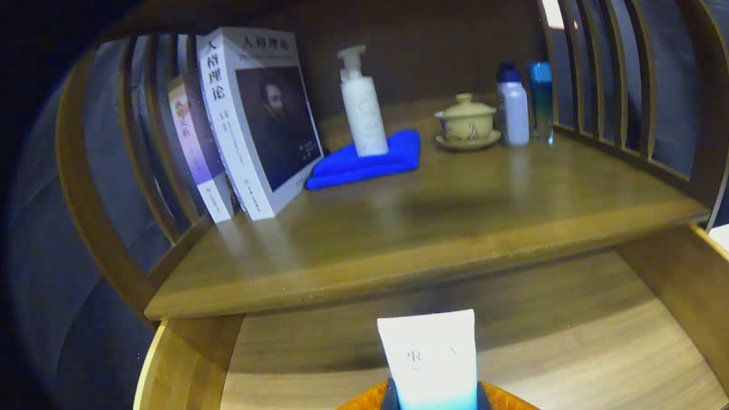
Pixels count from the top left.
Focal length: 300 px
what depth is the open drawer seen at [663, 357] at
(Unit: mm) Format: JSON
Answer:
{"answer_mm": 117}
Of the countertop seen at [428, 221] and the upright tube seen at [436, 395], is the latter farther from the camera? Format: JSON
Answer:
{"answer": false}
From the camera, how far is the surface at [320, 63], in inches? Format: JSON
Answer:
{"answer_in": 16.9}
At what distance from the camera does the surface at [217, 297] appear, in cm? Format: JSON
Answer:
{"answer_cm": 20.5}
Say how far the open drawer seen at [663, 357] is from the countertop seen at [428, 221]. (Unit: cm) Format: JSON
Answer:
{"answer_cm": 25.4}
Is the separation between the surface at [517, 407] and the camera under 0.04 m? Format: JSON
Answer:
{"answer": false}
